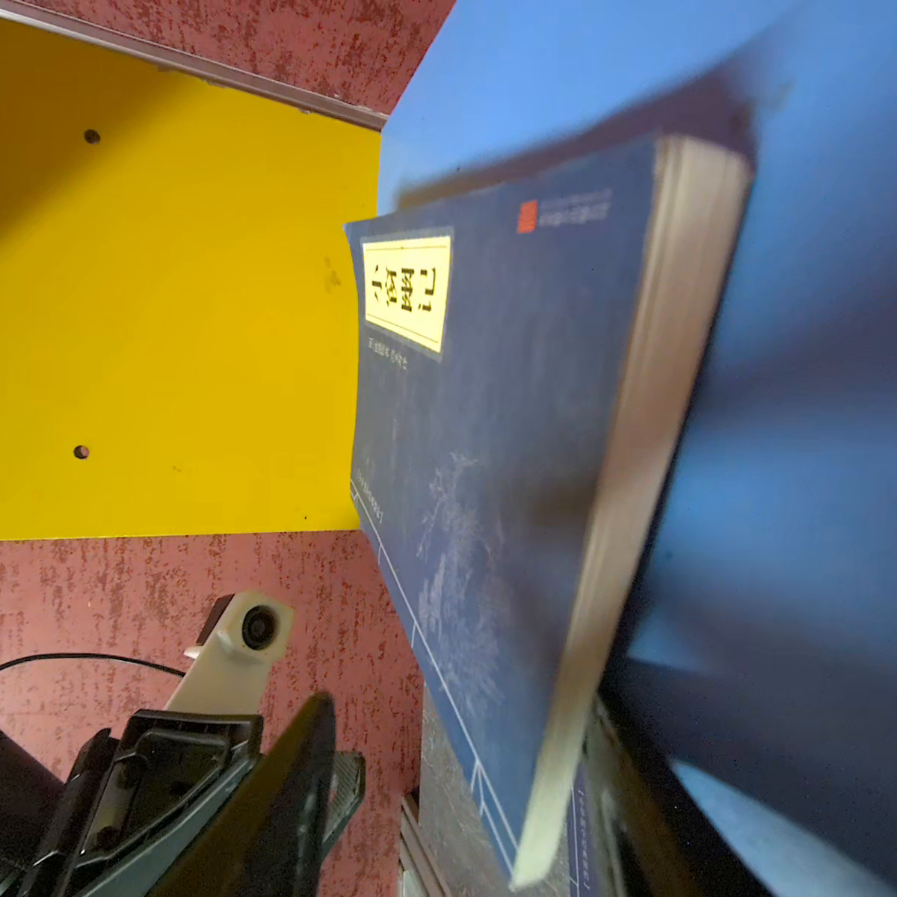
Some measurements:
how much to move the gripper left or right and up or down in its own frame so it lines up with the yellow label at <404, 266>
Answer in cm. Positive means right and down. (-1.4, -5.9)
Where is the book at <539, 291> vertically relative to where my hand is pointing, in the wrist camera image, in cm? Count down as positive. -6.8
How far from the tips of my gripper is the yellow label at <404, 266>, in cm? 12.9
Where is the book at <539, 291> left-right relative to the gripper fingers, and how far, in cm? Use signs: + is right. 1.7
